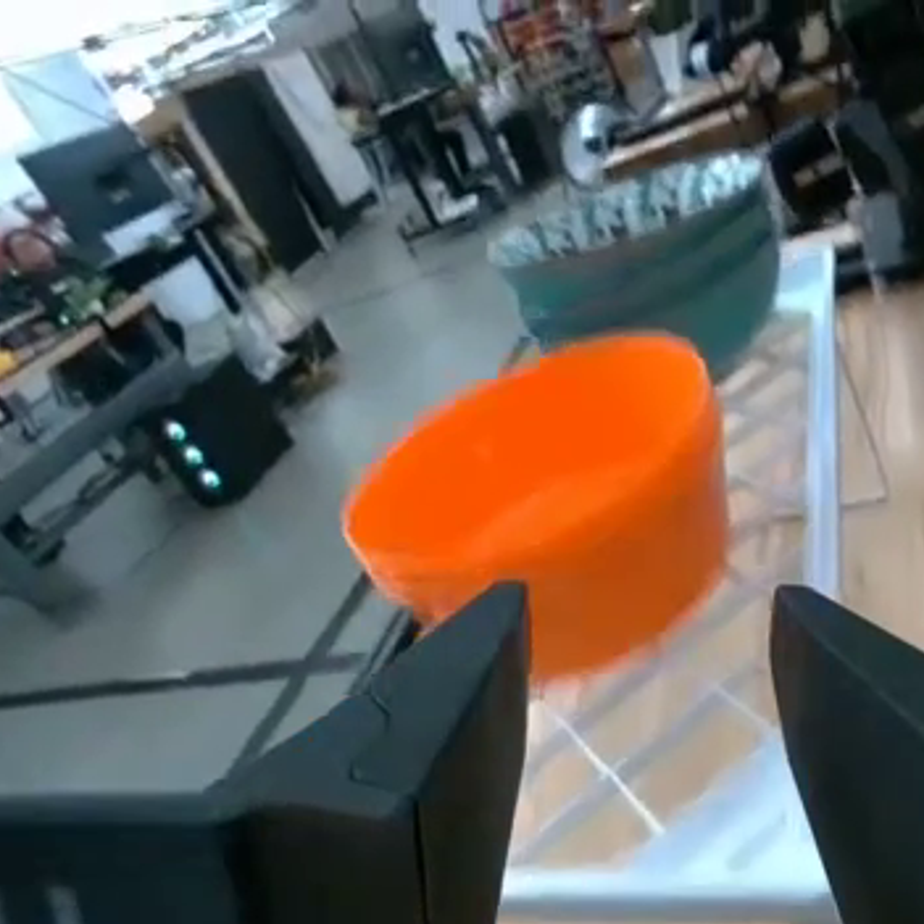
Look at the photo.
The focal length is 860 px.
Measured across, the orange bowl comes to 10 cm.
